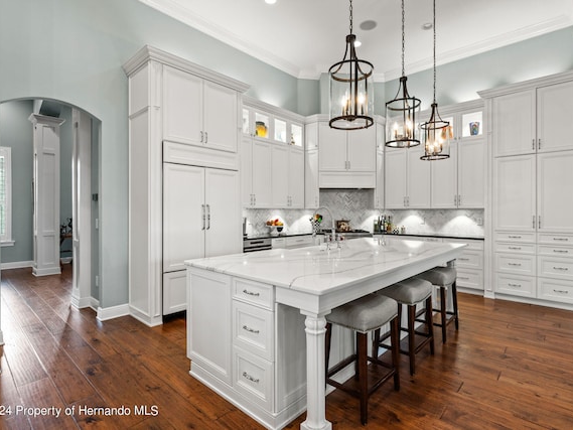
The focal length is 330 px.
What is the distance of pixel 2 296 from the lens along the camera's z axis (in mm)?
4933

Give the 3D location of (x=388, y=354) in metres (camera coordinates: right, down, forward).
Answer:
(0.89, 1.22, 2.87)

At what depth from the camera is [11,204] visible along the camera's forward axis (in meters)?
7.24

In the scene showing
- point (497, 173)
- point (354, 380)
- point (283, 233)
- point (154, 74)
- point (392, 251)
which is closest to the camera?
point (354, 380)

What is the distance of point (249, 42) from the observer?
537cm

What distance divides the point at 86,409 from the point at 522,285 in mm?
5027

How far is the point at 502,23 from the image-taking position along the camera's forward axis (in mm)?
4687

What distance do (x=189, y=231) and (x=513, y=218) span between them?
4314 mm

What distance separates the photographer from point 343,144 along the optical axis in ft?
19.3

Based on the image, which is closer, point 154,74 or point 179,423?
point 179,423

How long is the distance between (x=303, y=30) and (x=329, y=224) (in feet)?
11.0

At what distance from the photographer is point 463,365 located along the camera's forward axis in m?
2.68

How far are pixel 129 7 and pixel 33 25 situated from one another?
3.60ft

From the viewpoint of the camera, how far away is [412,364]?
2507 millimetres

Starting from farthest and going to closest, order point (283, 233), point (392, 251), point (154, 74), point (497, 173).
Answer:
point (283, 233), point (497, 173), point (154, 74), point (392, 251)

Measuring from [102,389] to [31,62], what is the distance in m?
3.13

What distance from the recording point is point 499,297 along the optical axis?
464 centimetres

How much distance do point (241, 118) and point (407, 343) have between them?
3370 mm

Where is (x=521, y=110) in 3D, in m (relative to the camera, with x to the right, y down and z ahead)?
(3.18, -1.42, 4.41)

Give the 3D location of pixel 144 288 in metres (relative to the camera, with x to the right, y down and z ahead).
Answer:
(-1.58, 0.82, 3.76)

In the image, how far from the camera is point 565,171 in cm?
410

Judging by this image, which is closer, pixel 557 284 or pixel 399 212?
pixel 557 284

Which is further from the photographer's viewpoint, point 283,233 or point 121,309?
point 283,233
